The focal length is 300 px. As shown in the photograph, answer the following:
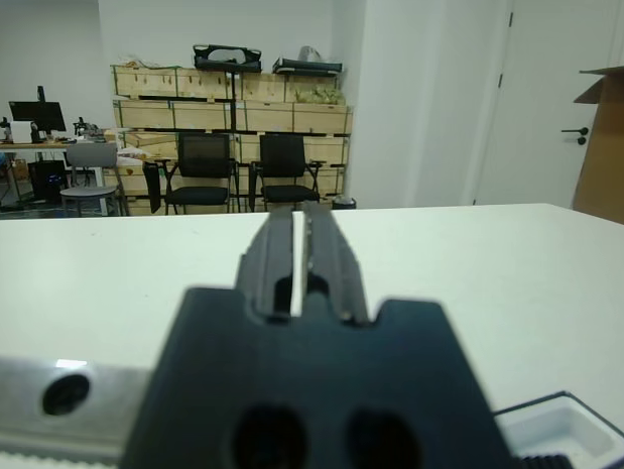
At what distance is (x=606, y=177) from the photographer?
1.393 meters

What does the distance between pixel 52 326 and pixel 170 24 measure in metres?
3.192

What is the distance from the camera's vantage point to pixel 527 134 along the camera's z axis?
222.6cm

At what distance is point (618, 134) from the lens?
132.9cm

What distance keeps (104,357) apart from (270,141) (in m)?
2.289

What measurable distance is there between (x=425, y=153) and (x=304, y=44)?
1.536m

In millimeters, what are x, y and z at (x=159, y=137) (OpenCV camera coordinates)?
(-1260, -802, 2401)

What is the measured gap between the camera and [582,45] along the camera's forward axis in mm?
1809

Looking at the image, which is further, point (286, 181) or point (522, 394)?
point (286, 181)

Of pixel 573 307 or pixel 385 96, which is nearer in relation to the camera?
pixel 573 307

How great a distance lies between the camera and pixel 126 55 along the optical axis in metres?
2.578

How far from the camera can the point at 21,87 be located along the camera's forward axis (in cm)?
291.4

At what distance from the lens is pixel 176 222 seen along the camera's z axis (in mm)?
567

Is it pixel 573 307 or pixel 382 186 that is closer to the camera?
pixel 573 307

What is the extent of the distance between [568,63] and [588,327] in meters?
2.384

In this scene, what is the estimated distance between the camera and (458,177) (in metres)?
2.772

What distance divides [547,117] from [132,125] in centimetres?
305.3

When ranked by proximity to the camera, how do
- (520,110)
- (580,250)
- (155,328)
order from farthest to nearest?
(520,110)
(580,250)
(155,328)

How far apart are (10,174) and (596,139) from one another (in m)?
4.972

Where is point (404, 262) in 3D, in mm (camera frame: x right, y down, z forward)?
(129, 40, 424)

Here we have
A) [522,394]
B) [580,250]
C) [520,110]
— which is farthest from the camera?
[520,110]

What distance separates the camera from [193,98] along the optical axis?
2380 millimetres

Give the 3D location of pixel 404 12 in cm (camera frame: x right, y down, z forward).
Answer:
(68.8, -165.3, 226.8)
